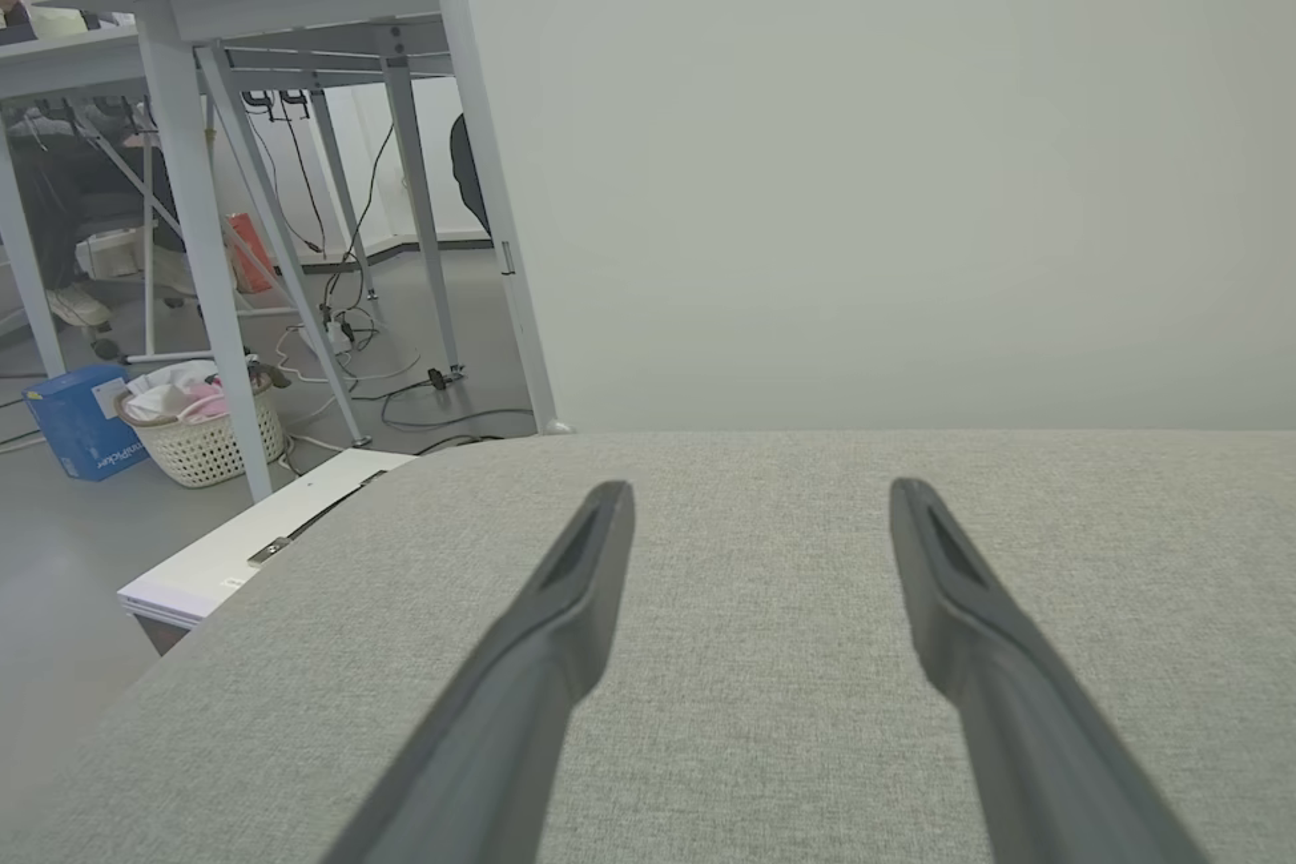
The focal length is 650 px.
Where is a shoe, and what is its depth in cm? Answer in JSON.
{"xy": [75, 304], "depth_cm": 206.5}
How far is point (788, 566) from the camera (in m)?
0.329
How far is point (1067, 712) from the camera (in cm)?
6.4
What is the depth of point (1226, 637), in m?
0.268
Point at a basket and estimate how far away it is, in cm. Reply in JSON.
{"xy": [193, 447], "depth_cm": 123.5}
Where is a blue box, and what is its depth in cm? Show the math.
Position in the image: (92, 441)
Opposite edges: (69, 373), (108, 475)
Size in pixels = √((108 − 69)² + (475 − 373)²) = 109 px
True size ≈ 22.7 cm
Distance = focal length × true size ÷ size in pixels = 650 × 22.7 ÷ 109 = 135.4 cm
